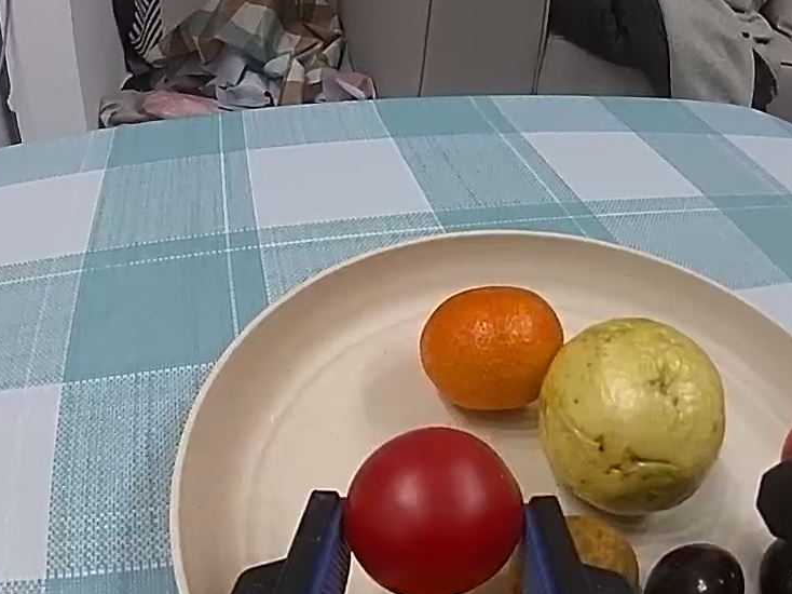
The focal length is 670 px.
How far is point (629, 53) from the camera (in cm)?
88.9
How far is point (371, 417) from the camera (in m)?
0.19
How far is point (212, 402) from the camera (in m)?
0.16
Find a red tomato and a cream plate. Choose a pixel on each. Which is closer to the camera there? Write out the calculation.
Red tomato: pixel (436, 503), depth ~ 10.6 cm
Cream plate: pixel (322, 377), depth ~ 19.3 cm
Depths: 10.6 < 19.3
Closer: red tomato
